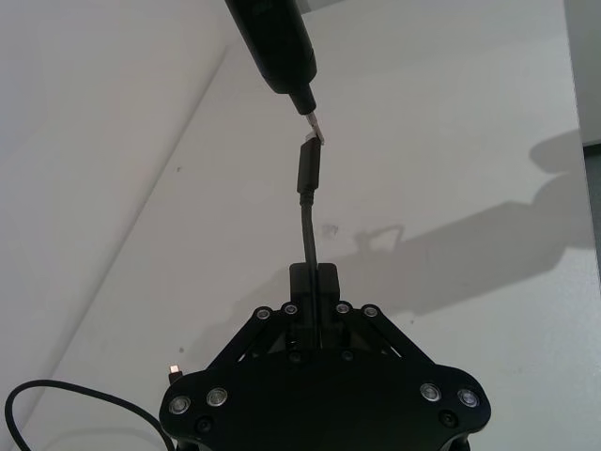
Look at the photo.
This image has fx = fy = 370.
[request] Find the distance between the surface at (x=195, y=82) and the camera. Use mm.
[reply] 676 millimetres
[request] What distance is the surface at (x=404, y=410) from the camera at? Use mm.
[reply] 95 millimetres
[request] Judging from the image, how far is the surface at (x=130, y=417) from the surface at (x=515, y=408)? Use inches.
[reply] 11.4 inches
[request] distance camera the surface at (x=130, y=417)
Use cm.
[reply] 30.4 centimetres
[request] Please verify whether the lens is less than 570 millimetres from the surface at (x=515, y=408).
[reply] yes
